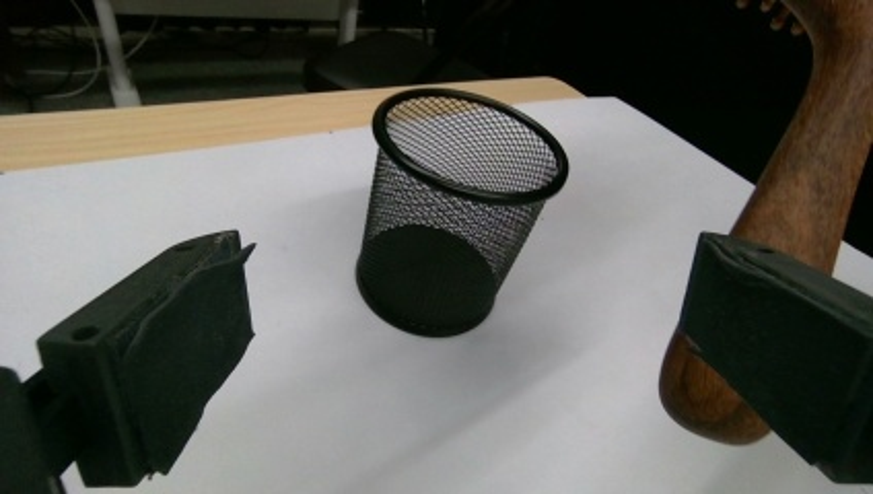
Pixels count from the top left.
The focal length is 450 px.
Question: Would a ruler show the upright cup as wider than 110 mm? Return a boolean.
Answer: false

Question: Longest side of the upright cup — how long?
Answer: I'd put the upright cup at 127 mm.

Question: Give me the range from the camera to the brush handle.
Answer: Approximately 114 mm.

